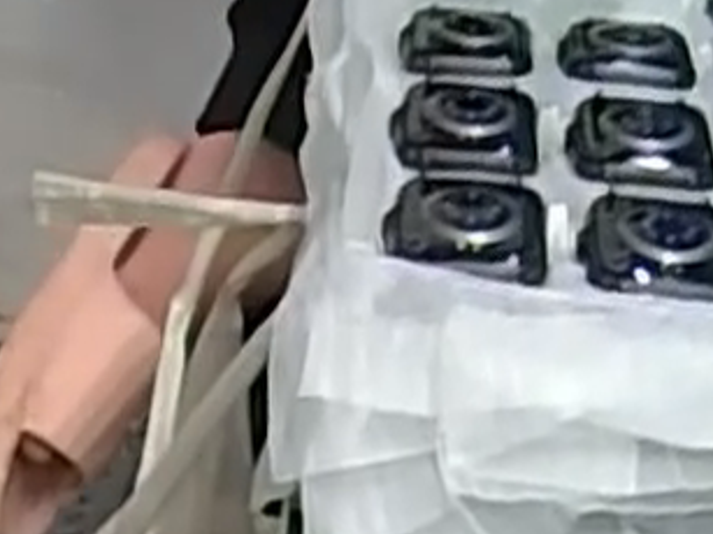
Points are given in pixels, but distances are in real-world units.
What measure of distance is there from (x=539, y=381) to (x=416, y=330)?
39mm

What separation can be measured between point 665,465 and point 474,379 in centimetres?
4.8

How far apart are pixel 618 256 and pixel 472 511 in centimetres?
7.2

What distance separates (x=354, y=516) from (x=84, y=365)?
519mm

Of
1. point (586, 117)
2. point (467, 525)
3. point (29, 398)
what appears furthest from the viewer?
point (29, 398)

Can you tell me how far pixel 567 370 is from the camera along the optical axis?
1.229ft

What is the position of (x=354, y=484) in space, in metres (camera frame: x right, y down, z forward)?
(0.000, 0.047, 0.387)

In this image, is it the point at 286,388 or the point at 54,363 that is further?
the point at 54,363

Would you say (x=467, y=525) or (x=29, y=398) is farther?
(x=29, y=398)

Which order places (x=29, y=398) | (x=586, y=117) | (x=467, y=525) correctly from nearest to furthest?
(x=467, y=525) → (x=586, y=117) → (x=29, y=398)

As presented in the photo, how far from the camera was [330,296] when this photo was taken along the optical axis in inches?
15.97

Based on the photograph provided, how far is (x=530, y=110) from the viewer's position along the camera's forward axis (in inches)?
18.66

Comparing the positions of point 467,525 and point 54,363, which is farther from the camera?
point 54,363

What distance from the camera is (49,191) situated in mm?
568

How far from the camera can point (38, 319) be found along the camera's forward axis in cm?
93.3

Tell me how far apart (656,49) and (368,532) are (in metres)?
0.186

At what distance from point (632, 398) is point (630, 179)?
0.085m

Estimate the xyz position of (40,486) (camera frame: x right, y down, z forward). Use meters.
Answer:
(-0.166, 0.115, 0.939)

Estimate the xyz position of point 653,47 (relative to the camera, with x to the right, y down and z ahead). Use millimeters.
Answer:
(86, -63, 503)

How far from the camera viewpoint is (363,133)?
462mm

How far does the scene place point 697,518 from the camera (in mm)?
394

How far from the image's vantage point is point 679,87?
0.482m

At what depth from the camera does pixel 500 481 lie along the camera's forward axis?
1.269 ft
